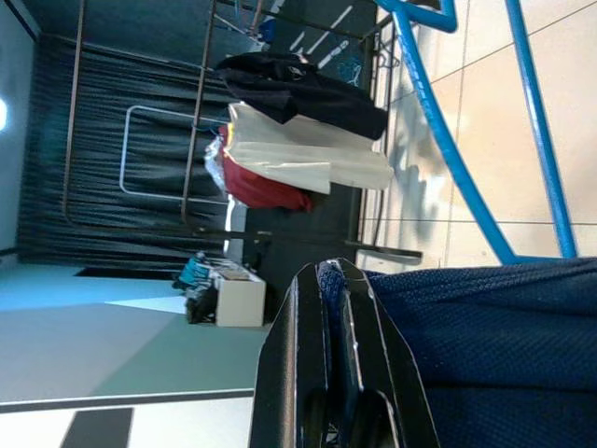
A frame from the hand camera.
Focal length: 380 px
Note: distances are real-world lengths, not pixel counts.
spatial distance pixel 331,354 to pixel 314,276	0.022 metres
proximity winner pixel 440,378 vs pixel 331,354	pixel 331,354
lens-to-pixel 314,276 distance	0.091 metres
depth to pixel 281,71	1.210 metres
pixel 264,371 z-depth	0.075 metres
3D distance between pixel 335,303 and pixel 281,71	1.235 metres
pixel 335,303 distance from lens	0.084 metres
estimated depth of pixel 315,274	0.093 metres
